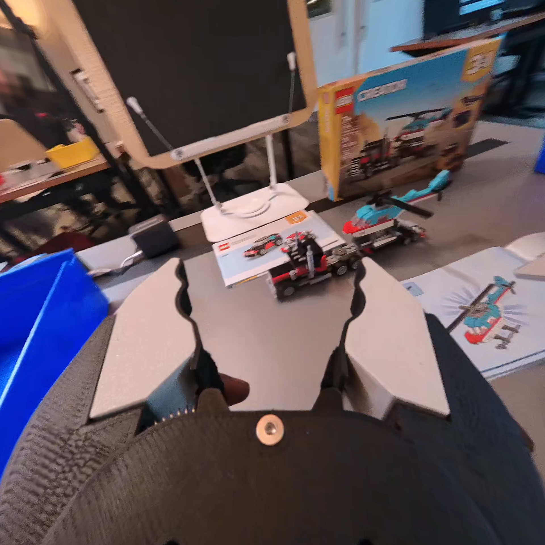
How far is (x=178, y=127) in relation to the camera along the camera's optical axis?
36.9 cm

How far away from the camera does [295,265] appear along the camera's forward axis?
0.964 feet

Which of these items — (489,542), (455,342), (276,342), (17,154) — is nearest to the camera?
(489,542)

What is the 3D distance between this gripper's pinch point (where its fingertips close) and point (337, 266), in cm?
19.5

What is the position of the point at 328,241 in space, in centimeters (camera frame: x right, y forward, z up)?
(9.4, 38.1, 5.1)

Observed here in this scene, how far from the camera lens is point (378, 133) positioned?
396mm

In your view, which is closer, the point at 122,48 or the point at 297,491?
the point at 297,491

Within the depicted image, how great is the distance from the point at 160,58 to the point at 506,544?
50.7cm

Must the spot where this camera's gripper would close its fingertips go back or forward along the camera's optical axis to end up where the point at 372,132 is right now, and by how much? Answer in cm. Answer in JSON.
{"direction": "forward", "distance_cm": 25.0}

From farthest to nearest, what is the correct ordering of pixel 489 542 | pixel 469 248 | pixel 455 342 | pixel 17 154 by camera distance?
pixel 17 154
pixel 469 248
pixel 455 342
pixel 489 542

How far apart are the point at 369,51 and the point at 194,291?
5394 millimetres

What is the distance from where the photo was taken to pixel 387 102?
0.366 m

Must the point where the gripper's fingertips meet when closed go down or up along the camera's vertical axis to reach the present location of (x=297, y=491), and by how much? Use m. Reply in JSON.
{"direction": "down", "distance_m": 0.049}

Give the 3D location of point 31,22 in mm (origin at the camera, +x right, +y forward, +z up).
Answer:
(-3293, 3119, 3413)

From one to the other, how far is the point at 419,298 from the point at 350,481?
0.281 meters

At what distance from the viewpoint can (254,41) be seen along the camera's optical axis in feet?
1.160

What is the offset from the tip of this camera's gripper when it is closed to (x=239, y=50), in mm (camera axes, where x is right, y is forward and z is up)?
(-50, 210, 333)

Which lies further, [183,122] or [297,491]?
[183,122]

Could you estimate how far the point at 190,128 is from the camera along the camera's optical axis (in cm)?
37.3

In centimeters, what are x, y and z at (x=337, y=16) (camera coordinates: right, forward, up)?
(100.9, 354.1, 395.9)

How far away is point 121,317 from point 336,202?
459 millimetres

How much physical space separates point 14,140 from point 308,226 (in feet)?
5.821

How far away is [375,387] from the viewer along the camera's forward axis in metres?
0.062

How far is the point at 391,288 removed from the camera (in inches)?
3.82

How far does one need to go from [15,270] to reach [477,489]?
47.9 centimetres

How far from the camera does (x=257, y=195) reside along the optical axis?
56.5cm

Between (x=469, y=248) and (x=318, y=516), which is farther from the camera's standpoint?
(x=469, y=248)
